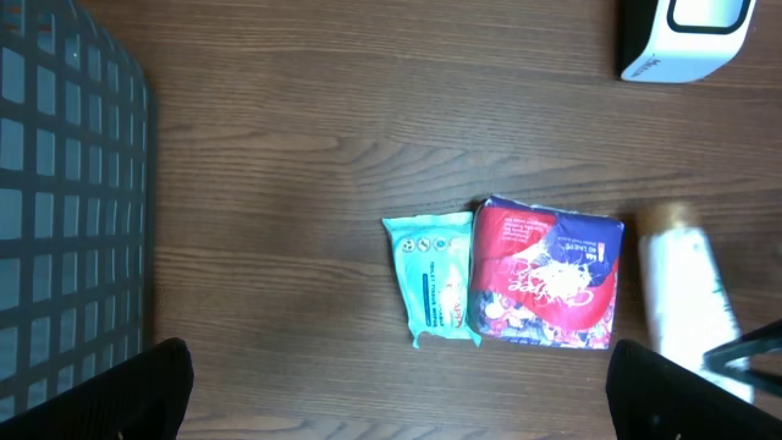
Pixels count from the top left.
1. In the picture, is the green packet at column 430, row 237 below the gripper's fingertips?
Nope.
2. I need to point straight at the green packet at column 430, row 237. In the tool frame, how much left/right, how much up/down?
3.6 cm right / 10.8 cm down.
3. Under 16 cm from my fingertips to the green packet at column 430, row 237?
Nope.
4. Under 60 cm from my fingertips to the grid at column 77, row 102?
Yep.
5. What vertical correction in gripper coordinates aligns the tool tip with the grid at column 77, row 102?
2.9 cm up.
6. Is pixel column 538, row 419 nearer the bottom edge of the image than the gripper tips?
Yep.
